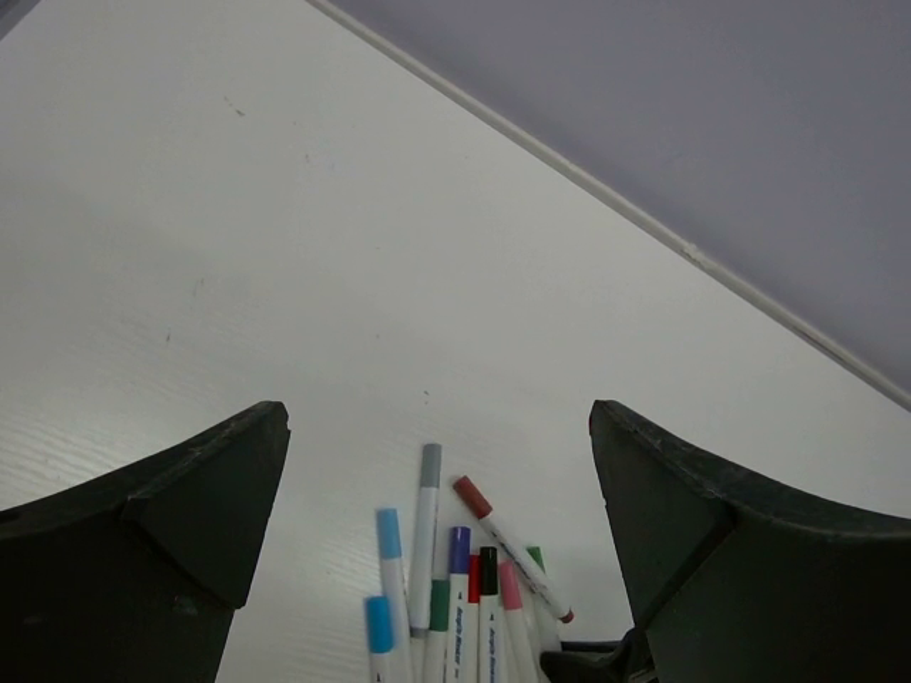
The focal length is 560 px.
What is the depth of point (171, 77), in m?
0.376
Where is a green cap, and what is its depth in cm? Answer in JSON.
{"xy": [441, 586], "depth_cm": 35.6}
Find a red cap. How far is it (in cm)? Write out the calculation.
Location: (466, 490)
Opposite edges: (458, 479), (487, 516)
Size in pixels = sqrt((487 - 458)^2 + (516 - 479)^2) = 47 px
Actual size ≈ 3.3 cm
Depth = focal length * actual size / size in pixels = 560 * 3.3 / 47 = 39.3 cm
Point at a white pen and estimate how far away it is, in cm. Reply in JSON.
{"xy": [387, 518], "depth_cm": 35.4}
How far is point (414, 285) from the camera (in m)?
0.421
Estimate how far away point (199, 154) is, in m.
0.370
